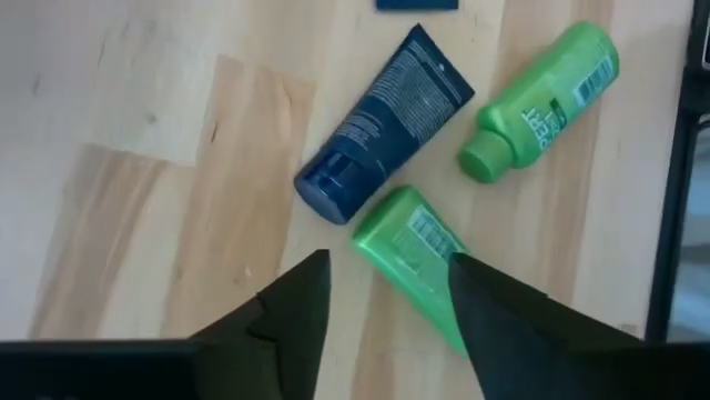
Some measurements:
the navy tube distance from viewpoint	14.7 centimetres
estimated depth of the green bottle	16.8 centimetres
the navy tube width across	3.2 centimetres
